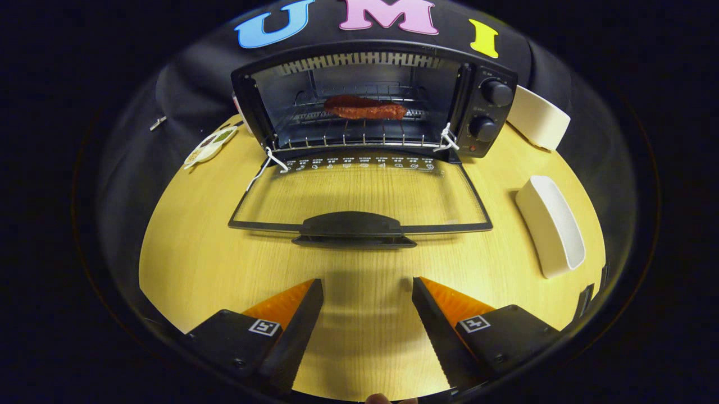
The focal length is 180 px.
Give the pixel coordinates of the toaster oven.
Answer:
(376, 101)

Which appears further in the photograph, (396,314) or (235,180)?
(235,180)

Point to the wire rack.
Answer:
[348, 137]

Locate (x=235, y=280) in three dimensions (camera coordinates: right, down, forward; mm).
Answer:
(-163, 101, 171)

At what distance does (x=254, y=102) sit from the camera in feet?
0.54

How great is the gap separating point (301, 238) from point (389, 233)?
0.09m

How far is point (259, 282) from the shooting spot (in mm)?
171

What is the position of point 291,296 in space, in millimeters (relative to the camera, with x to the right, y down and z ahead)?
(-51, 70, 107)

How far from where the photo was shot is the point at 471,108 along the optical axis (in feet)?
0.52

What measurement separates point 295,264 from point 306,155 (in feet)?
0.57

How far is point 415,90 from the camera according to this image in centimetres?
29.5

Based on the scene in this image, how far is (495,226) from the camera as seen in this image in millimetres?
188

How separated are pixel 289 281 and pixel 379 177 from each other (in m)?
0.18

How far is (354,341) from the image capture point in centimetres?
13.2

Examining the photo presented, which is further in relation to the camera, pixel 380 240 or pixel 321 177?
pixel 321 177

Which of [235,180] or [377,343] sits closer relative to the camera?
[377,343]

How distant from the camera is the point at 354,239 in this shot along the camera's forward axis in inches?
6.66

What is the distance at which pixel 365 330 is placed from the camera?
0.458 ft

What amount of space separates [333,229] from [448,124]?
0.20m

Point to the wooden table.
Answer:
(185,264)
